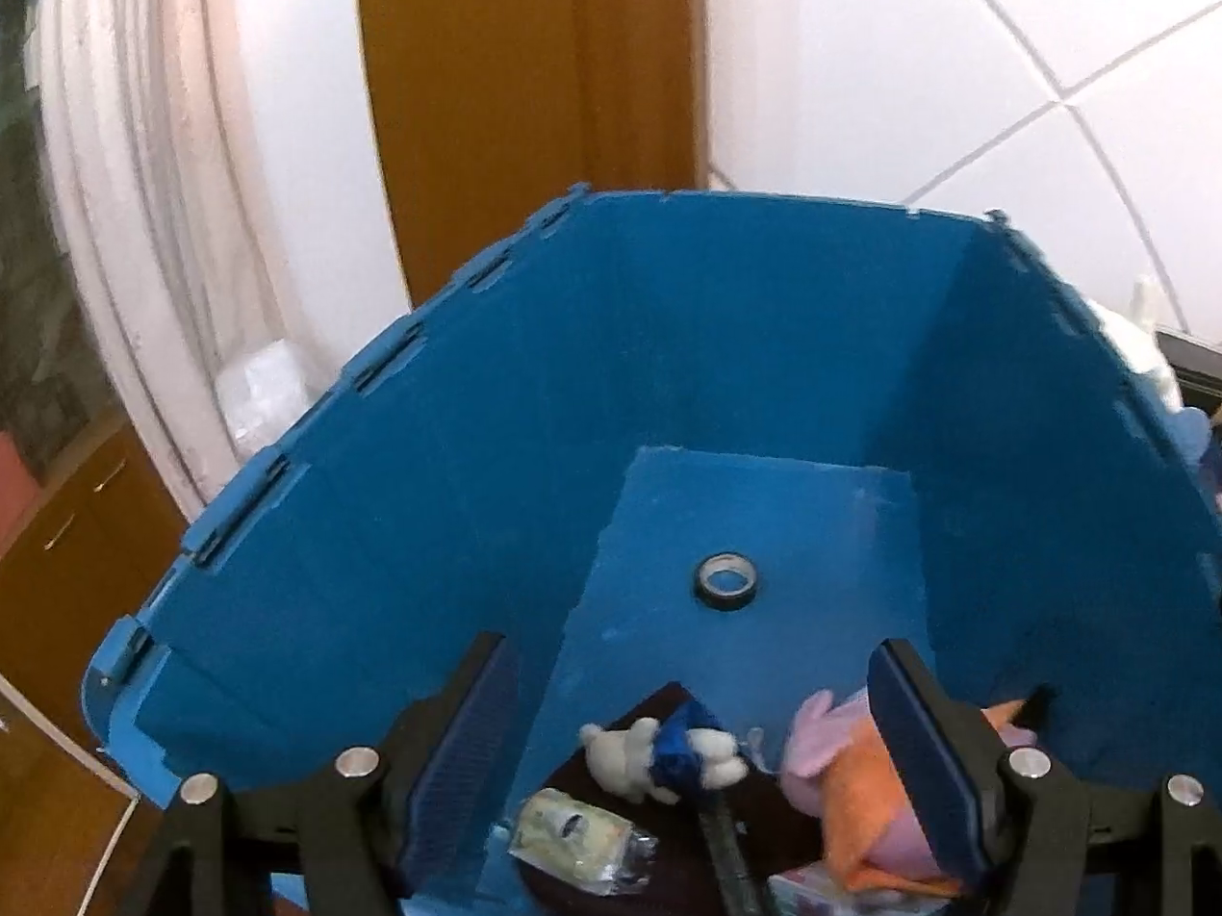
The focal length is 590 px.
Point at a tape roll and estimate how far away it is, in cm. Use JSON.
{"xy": [725, 581], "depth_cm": 52.3}
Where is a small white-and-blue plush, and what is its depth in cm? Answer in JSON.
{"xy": [660, 757], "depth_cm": 32.7}
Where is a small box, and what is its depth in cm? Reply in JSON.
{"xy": [833, 910], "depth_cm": 24.0}
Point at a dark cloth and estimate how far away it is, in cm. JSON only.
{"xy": [650, 896], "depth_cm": 30.3}
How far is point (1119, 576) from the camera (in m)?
0.215
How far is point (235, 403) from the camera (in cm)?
85.1
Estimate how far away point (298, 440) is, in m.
0.214
